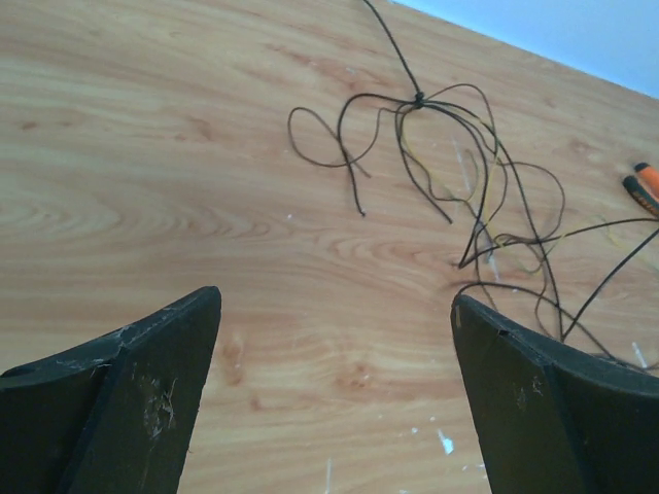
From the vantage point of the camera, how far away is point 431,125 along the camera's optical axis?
41.8 cm

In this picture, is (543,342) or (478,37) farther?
(478,37)

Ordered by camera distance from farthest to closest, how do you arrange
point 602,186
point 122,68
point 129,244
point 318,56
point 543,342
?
1. point 602,186
2. point 318,56
3. point 122,68
4. point 129,244
5. point 543,342

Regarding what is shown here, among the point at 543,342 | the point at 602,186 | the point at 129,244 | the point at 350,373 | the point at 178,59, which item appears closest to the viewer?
the point at 543,342

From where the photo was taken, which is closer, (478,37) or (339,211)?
(339,211)

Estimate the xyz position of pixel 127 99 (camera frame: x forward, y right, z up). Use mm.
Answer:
(304, -159, 116)

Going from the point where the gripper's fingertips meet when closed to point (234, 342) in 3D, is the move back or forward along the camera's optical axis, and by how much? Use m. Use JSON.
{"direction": "forward", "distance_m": 0.117}

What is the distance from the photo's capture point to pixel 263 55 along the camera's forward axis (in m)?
0.370

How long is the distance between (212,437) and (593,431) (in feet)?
0.742

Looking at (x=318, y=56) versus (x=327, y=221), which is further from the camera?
(x=318, y=56)

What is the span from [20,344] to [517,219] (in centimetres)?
41.9

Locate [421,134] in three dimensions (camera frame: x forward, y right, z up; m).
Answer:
(0.407, 0.087, 0.118)

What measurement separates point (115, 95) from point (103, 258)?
13.2 centimetres

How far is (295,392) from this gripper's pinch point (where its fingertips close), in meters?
0.144

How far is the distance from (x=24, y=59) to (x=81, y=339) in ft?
0.689

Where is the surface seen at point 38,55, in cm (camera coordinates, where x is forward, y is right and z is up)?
(29.1, -21.8, 14.3)

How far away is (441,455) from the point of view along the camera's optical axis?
28.9 centimetres

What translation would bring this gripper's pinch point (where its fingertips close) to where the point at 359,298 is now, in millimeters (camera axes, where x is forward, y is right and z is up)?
(163, 19, -19)

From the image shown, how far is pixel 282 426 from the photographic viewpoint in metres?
0.258

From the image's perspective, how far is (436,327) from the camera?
32.8cm

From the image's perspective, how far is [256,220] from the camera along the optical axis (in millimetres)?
306

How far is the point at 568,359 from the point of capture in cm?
8.7

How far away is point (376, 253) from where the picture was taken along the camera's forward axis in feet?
1.094

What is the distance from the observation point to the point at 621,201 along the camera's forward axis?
1.623 ft

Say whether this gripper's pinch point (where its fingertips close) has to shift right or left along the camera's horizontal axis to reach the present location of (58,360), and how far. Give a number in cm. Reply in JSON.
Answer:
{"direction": "left", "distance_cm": 5.7}

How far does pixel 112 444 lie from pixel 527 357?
9.0 centimetres

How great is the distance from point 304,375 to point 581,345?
0.905 feet
